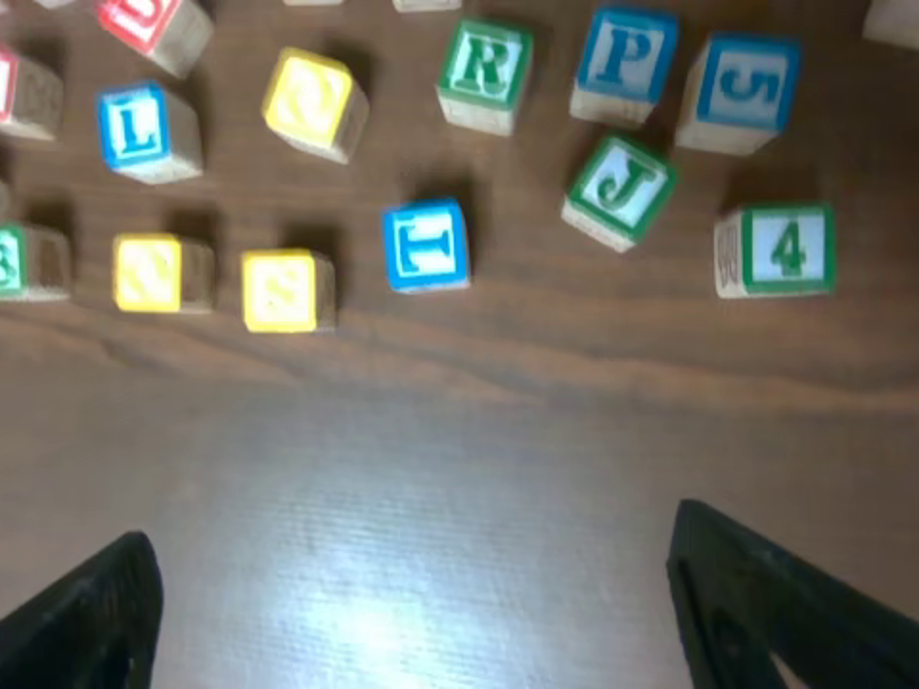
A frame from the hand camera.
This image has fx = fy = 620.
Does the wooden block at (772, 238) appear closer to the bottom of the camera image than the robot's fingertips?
No.
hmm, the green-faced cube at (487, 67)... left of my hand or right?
right
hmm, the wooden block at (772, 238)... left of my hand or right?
right
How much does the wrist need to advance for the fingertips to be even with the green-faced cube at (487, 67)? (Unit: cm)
18.5
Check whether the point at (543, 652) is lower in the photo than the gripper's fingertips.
Yes.
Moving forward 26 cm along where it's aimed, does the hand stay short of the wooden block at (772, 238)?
No.
